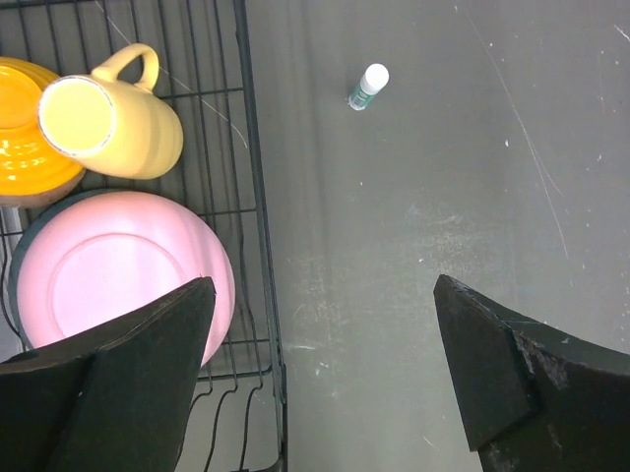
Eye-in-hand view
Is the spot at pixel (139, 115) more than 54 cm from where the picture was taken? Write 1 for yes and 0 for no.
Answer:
0
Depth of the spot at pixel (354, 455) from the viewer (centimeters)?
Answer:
About 43.5 cm.
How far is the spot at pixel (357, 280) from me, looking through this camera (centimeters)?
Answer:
I'd say 41.9 cm.
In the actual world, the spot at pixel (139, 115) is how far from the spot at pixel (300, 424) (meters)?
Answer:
~0.350 m
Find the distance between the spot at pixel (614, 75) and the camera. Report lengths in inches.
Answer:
The depth is 16.8 in.
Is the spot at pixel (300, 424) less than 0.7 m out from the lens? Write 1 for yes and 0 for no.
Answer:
1
